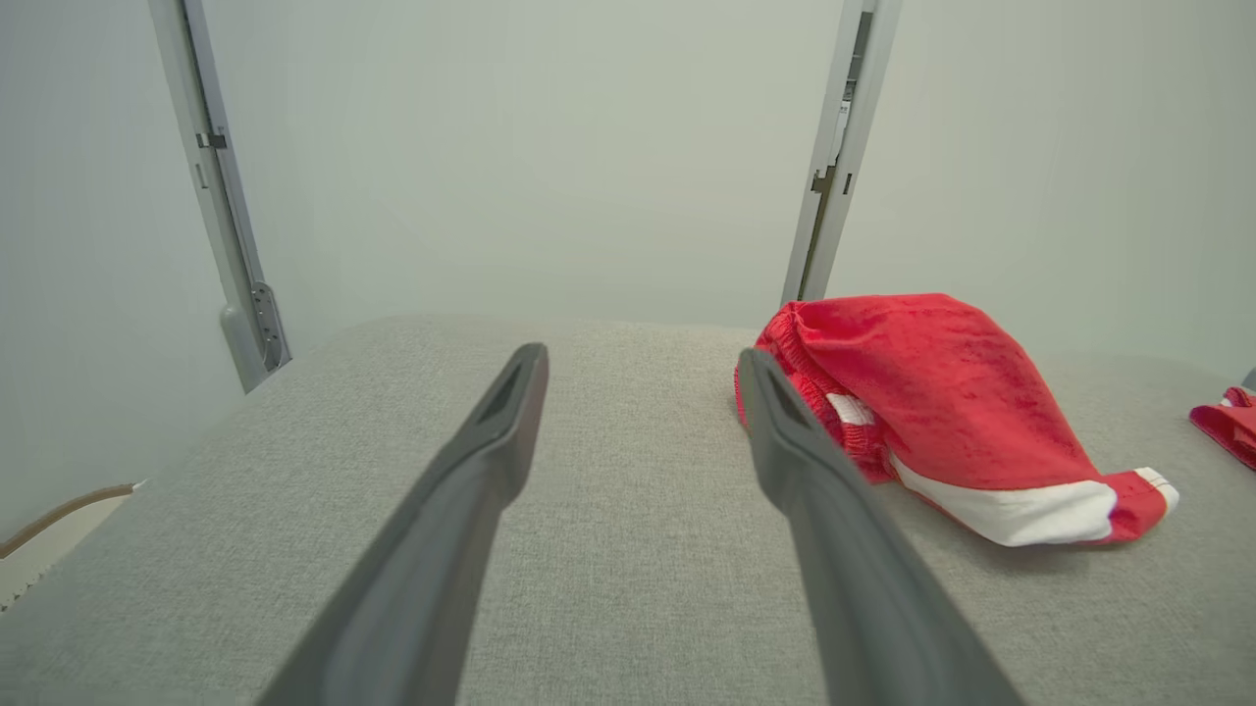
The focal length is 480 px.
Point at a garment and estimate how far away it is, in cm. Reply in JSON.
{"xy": [922, 388], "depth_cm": 26.3}
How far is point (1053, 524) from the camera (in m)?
0.244
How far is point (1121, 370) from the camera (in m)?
0.510
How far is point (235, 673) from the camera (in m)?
0.197
